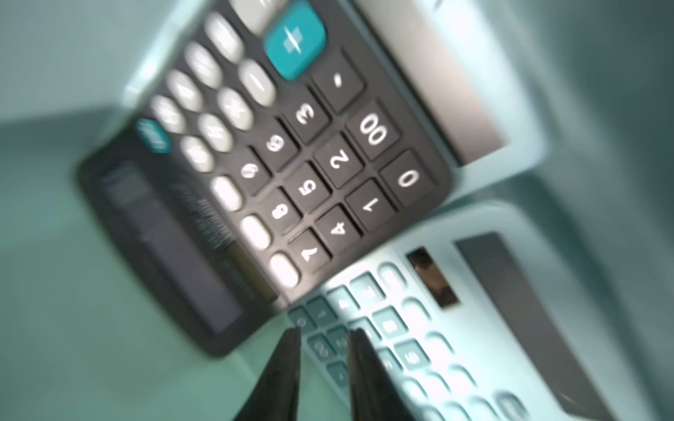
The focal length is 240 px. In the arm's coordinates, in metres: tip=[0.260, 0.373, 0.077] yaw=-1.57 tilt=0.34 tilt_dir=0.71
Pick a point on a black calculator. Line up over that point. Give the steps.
Black calculator: at (279, 111)
Spot straight below the gripper: (344, 284)
Gap right in the picture ≈ -0.025 m
Gap up in the picture ≈ 0.085 m
Picture right, in the arm's axes = (cos(yaw), sin(yaw)) = (cos(-1.57), sin(-1.57)) = (0.001, -1.000)
Picture up, in the arm's axes = (-sin(yaw), cos(yaw)) = (1.000, 0.001)
Move = gap right · picture right + gap up · picture up = -0.025 · (0.001, -1.000) + 0.085 · (1.000, 0.001) = (0.085, 0.025) m
Target = tip + move = (0.260, 0.373) + (0.085, 0.025) = (0.345, 0.398) m
Distance to move = √(0.085² + 0.025²) = 0.089 m
Lined up already (within 0.02 m)? 0.089 ≥ 0.02, so no
